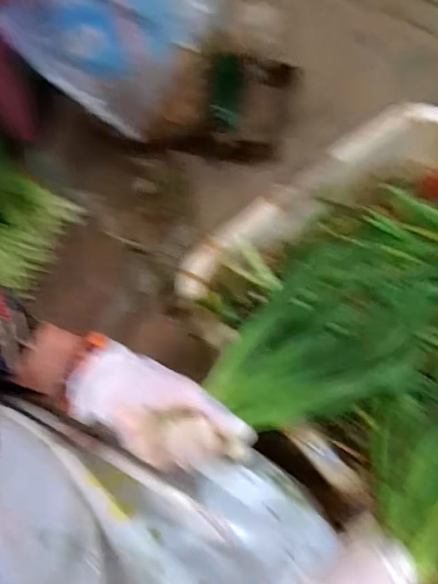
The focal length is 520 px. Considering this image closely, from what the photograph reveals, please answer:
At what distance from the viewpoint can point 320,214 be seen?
768mm

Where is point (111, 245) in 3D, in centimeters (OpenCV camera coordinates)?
(-22.0, -9.4, 110.0)

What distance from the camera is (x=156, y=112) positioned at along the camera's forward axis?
1.134m

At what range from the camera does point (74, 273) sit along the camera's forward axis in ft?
3.523

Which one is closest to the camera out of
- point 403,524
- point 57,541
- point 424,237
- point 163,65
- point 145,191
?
point 57,541

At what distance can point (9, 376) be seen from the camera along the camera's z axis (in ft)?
1.346

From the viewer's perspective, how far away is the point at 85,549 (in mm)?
406

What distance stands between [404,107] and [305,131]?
0.502 metres

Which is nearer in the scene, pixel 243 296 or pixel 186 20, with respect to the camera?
pixel 243 296

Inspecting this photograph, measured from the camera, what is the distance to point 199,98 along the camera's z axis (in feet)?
3.682

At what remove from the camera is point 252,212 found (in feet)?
2.230

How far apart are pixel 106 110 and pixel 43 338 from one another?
73.0cm

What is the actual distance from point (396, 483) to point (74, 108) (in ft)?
3.260

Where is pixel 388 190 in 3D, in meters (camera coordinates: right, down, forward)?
(0.269, -0.159, 0.822)

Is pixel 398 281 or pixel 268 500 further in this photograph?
pixel 398 281

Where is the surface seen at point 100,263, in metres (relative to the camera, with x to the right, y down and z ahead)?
(-0.240, -0.055, 1.082)

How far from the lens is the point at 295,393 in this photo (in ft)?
1.632

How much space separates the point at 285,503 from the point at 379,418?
0.181 m

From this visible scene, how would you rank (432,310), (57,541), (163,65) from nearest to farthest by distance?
1. (57,541)
2. (432,310)
3. (163,65)

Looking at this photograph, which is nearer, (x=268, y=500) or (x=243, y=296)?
(x=268, y=500)

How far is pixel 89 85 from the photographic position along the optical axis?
100.8 centimetres

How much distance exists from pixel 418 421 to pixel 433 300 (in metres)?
0.197

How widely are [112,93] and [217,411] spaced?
0.775 m
